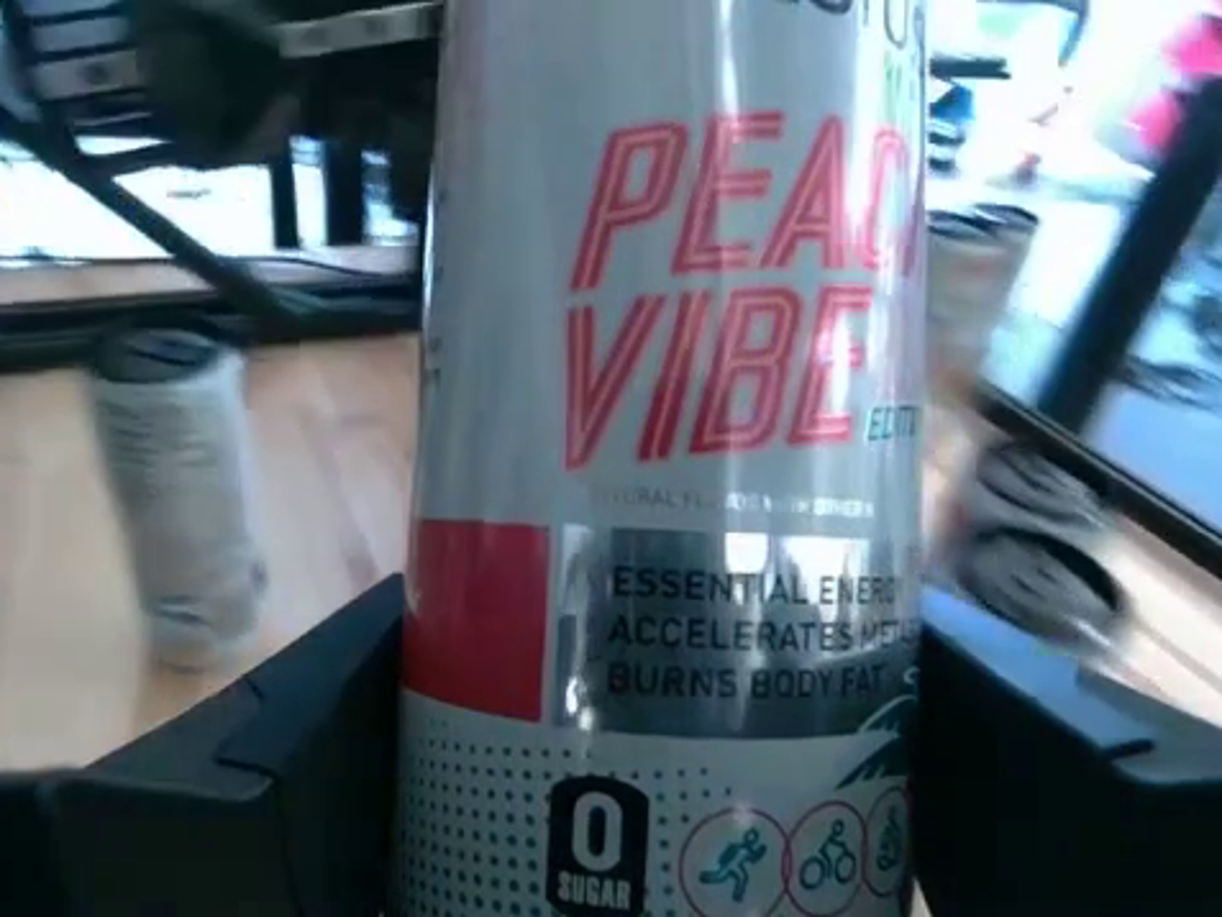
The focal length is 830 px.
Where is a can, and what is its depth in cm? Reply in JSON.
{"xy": [662, 626], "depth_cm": 7.3}
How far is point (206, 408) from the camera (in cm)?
31.5
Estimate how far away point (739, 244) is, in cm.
7.4
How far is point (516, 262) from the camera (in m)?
0.078
